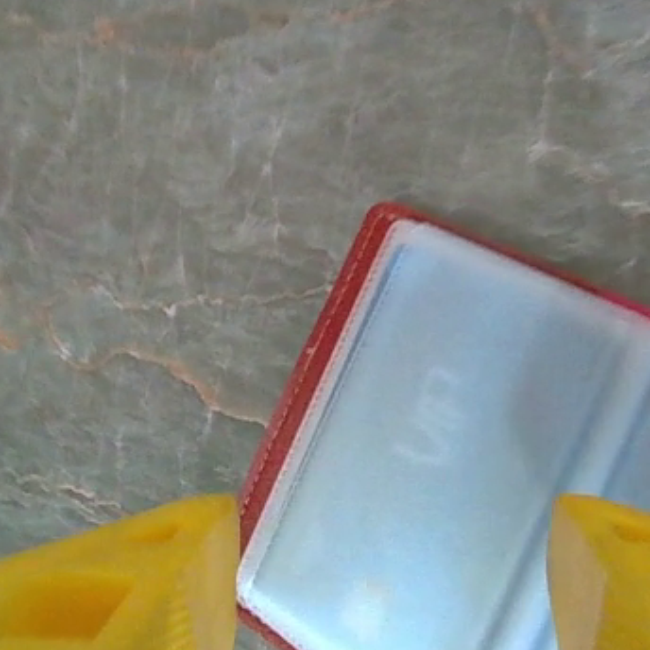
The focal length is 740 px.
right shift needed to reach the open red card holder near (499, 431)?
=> yep
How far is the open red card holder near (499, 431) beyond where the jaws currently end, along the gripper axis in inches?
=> 2.1
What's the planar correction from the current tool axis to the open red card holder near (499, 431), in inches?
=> right: 0.9, down: 1.1
